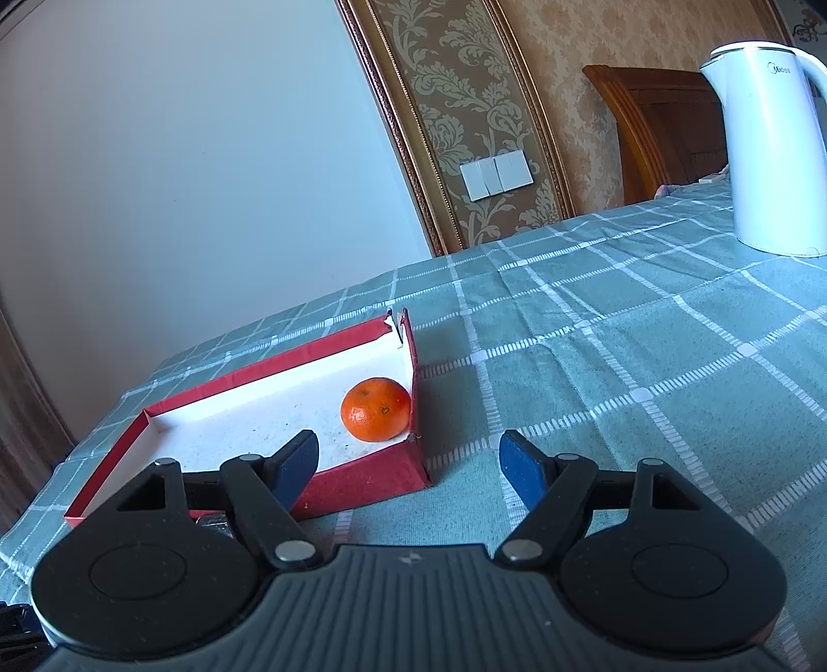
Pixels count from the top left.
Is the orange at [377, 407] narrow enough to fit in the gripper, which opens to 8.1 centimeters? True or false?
true
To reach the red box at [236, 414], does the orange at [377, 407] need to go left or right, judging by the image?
left
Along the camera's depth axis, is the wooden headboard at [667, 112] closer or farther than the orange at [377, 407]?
farther
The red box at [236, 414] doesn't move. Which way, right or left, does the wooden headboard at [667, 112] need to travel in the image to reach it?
left
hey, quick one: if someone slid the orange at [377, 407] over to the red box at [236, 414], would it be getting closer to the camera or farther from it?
farther
